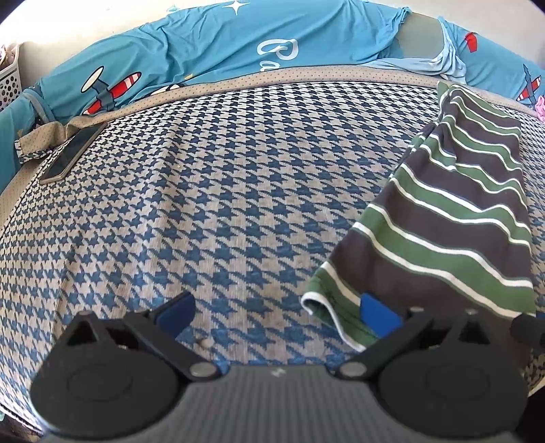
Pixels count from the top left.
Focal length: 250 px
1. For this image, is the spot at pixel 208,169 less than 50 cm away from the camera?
yes
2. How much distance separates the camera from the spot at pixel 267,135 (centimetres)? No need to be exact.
30 cm
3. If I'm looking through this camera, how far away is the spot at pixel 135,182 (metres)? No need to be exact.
0.27 m
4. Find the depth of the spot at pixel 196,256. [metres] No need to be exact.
0.20 m
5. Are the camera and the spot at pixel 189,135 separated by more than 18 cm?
yes
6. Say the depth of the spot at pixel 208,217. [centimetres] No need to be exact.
22 cm
